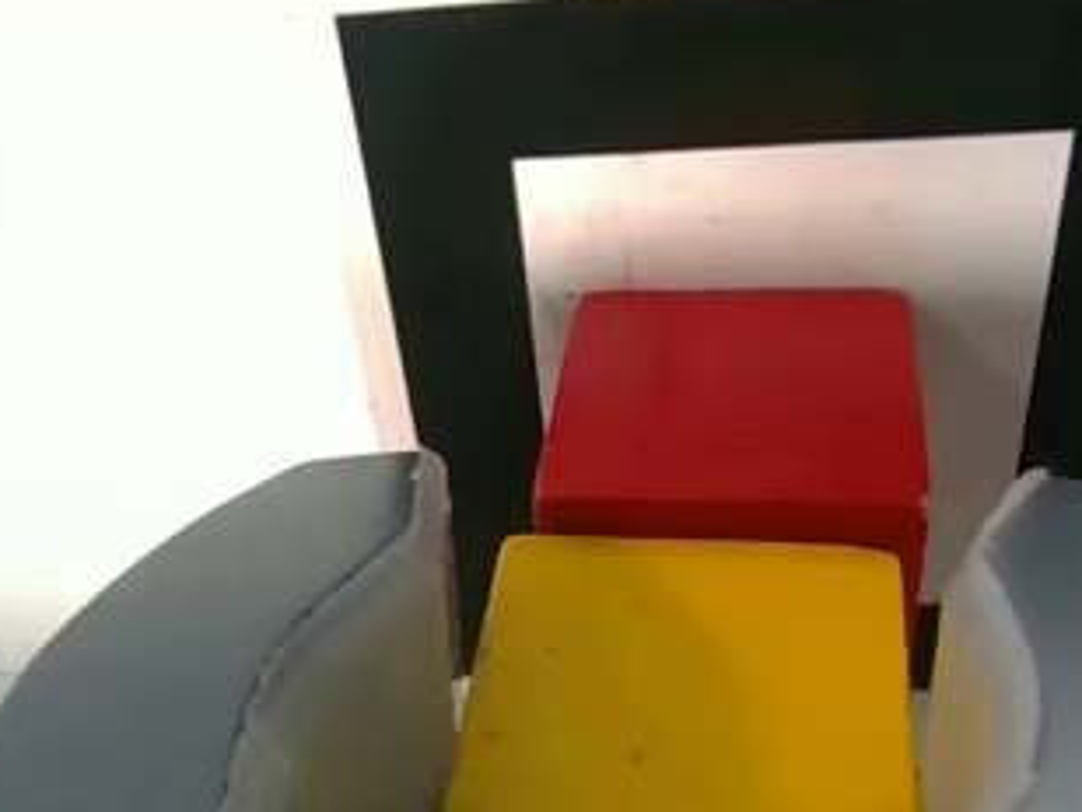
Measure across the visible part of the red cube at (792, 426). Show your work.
Real size ≈ 4.1 cm
Edges: (562, 378), (925, 454)
Size in the image = √((925 − 562)² + (454 − 378)²) = 371 px
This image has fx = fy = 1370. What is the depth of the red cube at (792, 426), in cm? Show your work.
Depth = focal length × real size ÷ size in the image = 1370 × 4.1 ÷ 371 = 15.1 cm
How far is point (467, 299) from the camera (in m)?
0.17
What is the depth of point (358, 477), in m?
0.11
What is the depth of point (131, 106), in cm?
16.4
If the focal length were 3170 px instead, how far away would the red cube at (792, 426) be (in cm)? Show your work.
Depth = focal length × real size ÷ size in the image = 3170 × 4.1 ÷ 371 = 35.0 cm
